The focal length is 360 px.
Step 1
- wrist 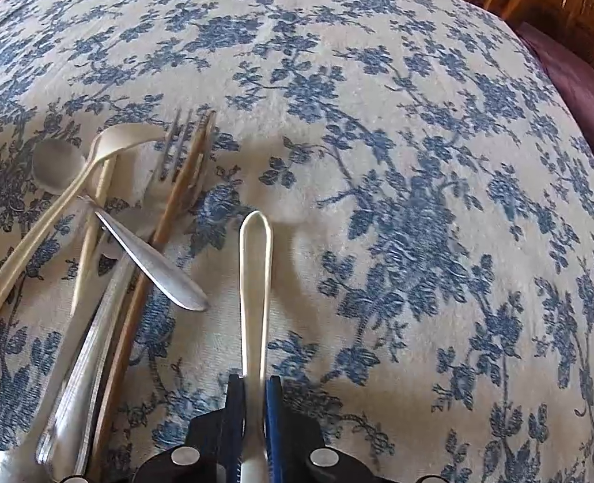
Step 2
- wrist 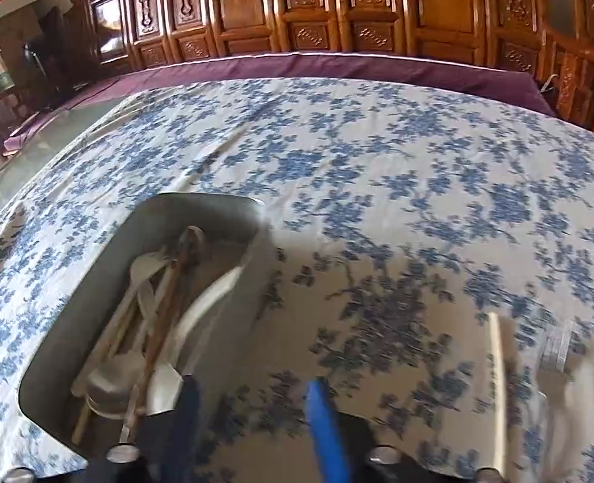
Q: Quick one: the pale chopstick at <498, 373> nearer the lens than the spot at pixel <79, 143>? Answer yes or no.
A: Yes
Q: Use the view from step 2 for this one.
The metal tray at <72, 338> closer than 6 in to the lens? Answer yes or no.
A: No
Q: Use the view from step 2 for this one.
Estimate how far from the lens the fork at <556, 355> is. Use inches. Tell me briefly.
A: That's 7.9 in.
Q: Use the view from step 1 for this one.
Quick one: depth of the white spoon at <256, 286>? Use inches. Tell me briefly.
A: Roughly 5.4 in.
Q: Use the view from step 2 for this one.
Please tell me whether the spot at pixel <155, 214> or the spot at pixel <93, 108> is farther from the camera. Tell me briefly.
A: The spot at pixel <93, 108> is deeper.
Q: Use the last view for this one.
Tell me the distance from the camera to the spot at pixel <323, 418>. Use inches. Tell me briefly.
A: Depth: 3.8 in.
